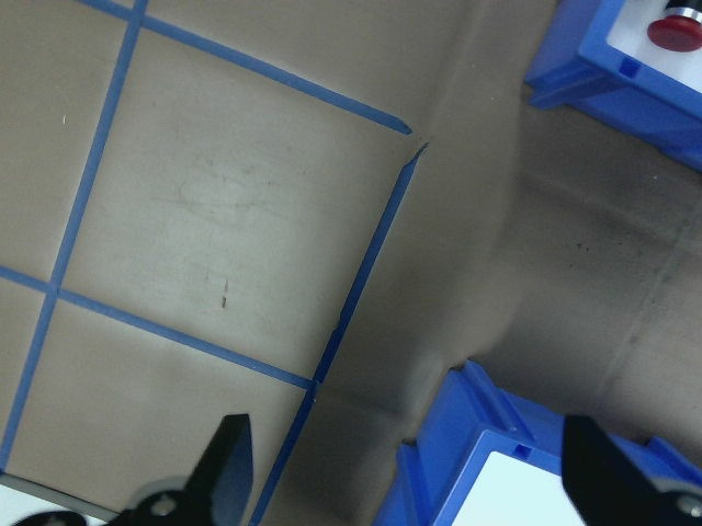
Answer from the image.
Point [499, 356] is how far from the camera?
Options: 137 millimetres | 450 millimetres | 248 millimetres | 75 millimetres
450 millimetres
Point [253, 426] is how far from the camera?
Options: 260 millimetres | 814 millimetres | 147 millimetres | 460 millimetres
460 millimetres
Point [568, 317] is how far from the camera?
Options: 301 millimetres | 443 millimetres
443 millimetres
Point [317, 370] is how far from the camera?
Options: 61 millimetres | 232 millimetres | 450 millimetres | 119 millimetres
450 millimetres
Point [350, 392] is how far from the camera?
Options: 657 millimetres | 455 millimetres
455 millimetres
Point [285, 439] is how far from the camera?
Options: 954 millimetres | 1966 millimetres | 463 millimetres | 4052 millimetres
463 millimetres
